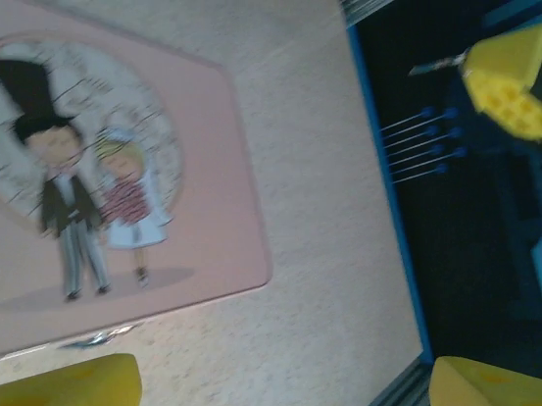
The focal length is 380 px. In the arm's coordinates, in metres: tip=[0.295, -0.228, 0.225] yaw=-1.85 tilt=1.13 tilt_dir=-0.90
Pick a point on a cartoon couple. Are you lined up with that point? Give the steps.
Cartoon couple: pixel (132, 218)
Spot straight below the gripper: (5, 372)
Gap right in the picture ~ 0.020 m
Gap up in the picture ~ 0.083 m
Picture right, in the arm's axes = (cos(yaw), sin(yaw)) = (cos(-1.85), sin(-1.85)) = (-0.276, -0.961)
Picture up, in the arm's axes = (-sin(yaw), cos(yaw)) = (0.961, -0.276)
Move = gap right * picture right + gap up * picture up = 0.020 * (-0.276, -0.961) + 0.083 * (0.961, -0.276) = (0.074, -0.042) m
New position = tip + move = (0.295, -0.228) + (0.074, -0.042) = (0.369, -0.270) m
Length of the move = sqrt(0.074**2 + (-0.042)**2) = 0.085 m
Lined up (within 0.02 m)? 0.085 >= 0.02, so no
